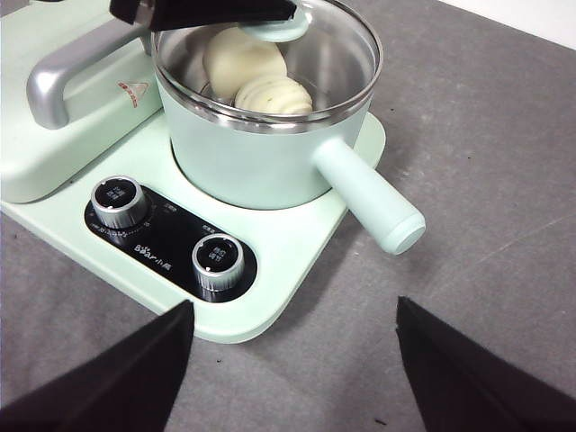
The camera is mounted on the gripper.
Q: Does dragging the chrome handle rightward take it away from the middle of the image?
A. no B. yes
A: A.
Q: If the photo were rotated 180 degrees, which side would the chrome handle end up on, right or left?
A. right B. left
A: A.
